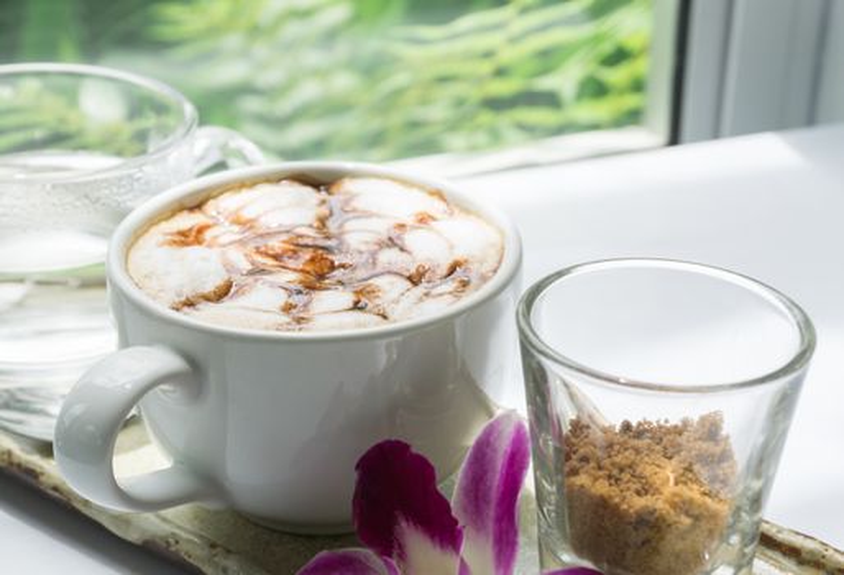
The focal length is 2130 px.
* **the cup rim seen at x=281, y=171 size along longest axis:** 10.0cm.
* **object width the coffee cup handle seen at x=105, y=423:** 3.1cm.
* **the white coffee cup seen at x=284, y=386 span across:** 10.5cm.
